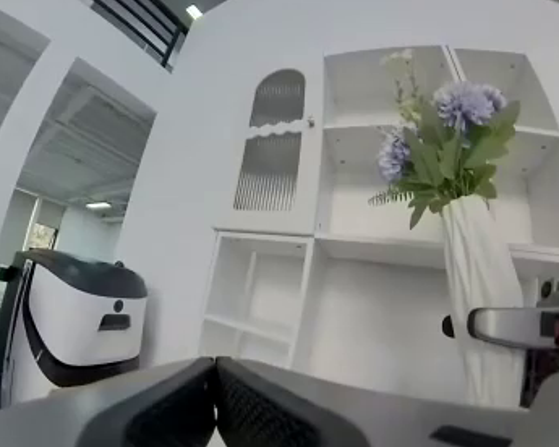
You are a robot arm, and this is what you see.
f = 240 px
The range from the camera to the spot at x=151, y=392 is 6.3cm.
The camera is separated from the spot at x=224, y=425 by 9.1cm.
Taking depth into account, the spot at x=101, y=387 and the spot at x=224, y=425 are 6.1cm apart.
